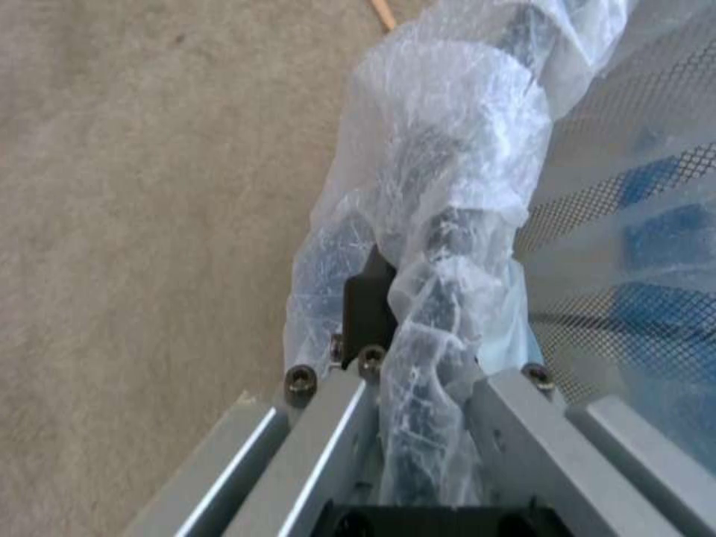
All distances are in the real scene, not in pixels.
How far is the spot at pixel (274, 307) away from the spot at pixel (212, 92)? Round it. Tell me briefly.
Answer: About 20 cm.
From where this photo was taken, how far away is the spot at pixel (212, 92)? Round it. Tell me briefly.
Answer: Roughly 42 cm.
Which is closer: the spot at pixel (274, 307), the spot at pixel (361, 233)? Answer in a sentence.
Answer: That's the spot at pixel (361, 233).
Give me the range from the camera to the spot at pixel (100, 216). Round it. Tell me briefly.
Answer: 37 cm from the camera.
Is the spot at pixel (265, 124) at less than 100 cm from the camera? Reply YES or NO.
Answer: YES
